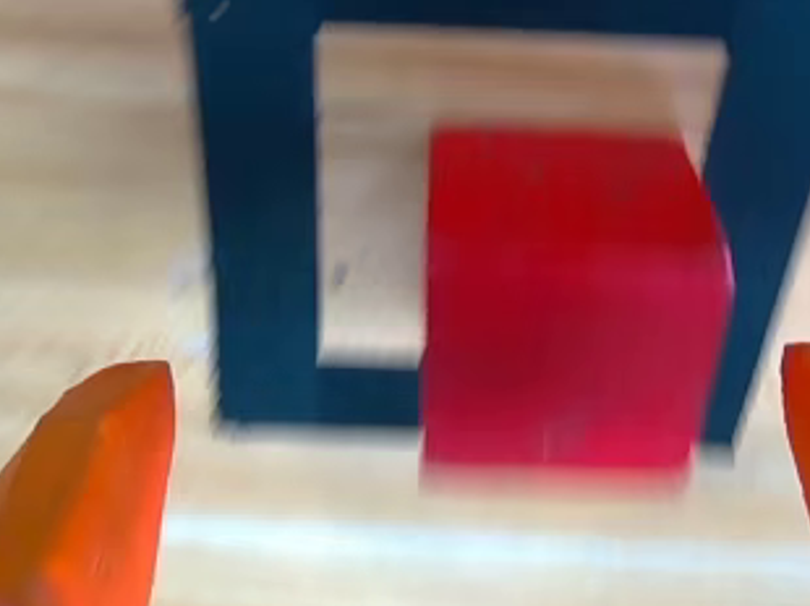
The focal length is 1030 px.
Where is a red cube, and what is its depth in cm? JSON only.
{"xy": [578, 262], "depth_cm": 13.2}
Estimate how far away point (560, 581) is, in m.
0.227
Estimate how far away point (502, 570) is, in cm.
22.6
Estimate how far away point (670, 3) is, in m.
0.151
